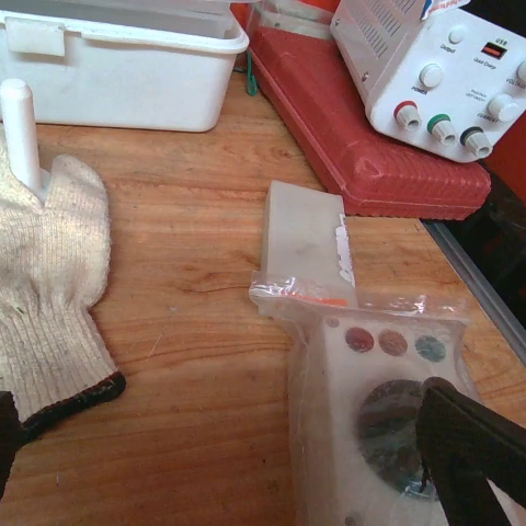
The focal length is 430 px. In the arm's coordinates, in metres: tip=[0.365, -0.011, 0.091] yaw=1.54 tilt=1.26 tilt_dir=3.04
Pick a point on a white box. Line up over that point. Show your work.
White box: pixel (93, 73)
Spot straight below the gripper: (173, 508)
Gap right in the picture ≈ -0.076 m
Gap up in the picture ≈ 0.229 m
Picture right, in the arm's axes = (cos(yaw), sin(yaw)) = (cos(1.54), sin(1.54)) = (0.031, 1.000)
Picture up, in the arm's axes = (-sin(yaw), cos(yaw)) = (-1.000, 0.031)
Move = gap right * picture right + gap up * picture up = -0.076 * (0.031, 1.000) + 0.229 * (-1.000, 0.031) = (-0.231, -0.069) m
New position = tip + move = (0.365, -0.011) + (-0.231, -0.069) = (0.134, -0.080) m
Distance to move = sqrt((-0.231)^2 + (-0.069)^2) = 0.241 m
Lined up before moving (within 0.02 m)? 0.241 >= 0.02, so no
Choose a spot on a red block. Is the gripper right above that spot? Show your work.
Red block: pixel (381, 175)
Spot straight below the gripper: (173, 508)
Gap right in the picture ≈ 0.111 m
Gap up in the picture ≈ 0.184 m
Picture right, in the arm's axes = (cos(yaw), sin(yaw)) = (cos(1.54), sin(1.54)) = (0.031, 1.000)
Picture up, in the arm's axes = (-sin(yaw), cos(yaw)) = (-1.000, 0.031)
Move = gap right * picture right + gap up * picture up = 0.111 * (0.031, 1.000) + 0.184 * (-1.000, 0.031) = (-0.181, 0.117) m
New position = tip + move = (0.365, -0.011) + (-0.181, 0.117) = (0.184, 0.106) m
Distance to move = sqrt((-0.181)^2 + 0.117^2) = 0.216 m
Lined up (within 0.02 m)? 0.216 >= 0.02, so no
